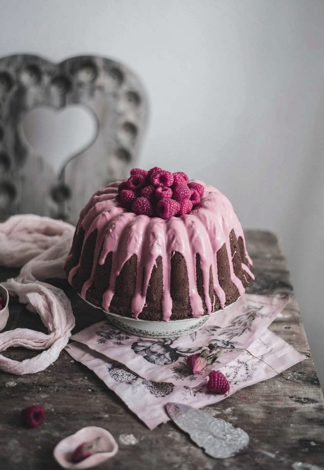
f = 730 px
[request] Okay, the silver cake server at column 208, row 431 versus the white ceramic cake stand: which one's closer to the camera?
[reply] the silver cake server
